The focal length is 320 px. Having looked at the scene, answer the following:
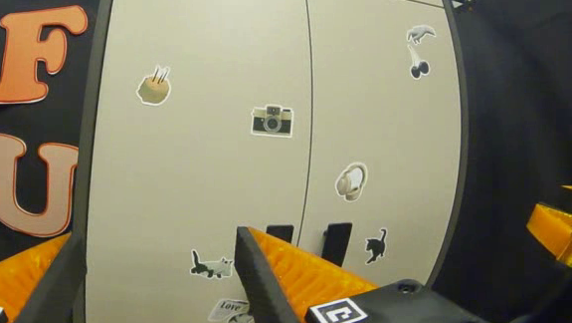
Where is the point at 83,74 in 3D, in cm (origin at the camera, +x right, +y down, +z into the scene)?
(-52.0, -24.7, 67.0)

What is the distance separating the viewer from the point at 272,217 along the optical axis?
0.38m

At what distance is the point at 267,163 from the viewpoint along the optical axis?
372 mm

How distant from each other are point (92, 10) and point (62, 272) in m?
0.90

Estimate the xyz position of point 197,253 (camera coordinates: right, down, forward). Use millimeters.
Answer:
(-96, 129, 365)

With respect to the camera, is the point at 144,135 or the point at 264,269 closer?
the point at 264,269

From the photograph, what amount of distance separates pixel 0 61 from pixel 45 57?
0.15 meters

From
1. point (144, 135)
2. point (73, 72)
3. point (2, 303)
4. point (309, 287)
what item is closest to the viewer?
point (2, 303)

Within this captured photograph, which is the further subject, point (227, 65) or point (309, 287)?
point (227, 65)

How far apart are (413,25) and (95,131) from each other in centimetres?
46.5

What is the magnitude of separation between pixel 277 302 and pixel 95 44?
0.38 metres

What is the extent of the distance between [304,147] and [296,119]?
3.8cm

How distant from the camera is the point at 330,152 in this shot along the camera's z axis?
39.0 centimetres

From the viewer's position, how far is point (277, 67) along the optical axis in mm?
367

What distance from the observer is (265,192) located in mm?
375

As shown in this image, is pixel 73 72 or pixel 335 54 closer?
pixel 335 54

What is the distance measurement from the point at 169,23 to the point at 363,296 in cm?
37.4

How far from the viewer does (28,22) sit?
1.949ft

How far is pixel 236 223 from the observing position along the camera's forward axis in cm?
37.1

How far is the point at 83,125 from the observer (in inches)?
12.37

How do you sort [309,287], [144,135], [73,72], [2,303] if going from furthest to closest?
1. [73,72]
2. [144,135]
3. [309,287]
4. [2,303]

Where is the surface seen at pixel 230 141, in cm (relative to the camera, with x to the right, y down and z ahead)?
(-6.4, -2.6, 36.0)

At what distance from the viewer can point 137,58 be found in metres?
0.33
